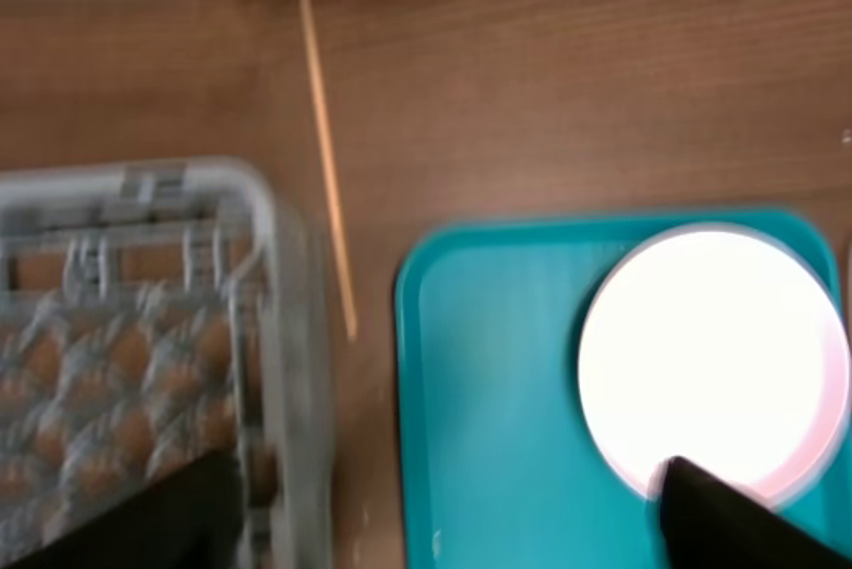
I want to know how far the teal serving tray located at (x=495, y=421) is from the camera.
around 350 mm
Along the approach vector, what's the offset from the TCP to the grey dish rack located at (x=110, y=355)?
around 209 mm
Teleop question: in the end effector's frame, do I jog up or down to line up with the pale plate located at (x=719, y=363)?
down
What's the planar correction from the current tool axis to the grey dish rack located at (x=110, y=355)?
left 218 mm; down 110 mm
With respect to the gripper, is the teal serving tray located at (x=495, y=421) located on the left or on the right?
right
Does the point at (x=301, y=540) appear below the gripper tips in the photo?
yes
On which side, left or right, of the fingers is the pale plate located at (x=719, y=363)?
right
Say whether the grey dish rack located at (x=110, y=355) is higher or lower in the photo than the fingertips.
higher
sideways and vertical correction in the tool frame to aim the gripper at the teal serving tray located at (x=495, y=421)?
right 30 mm; down 160 mm
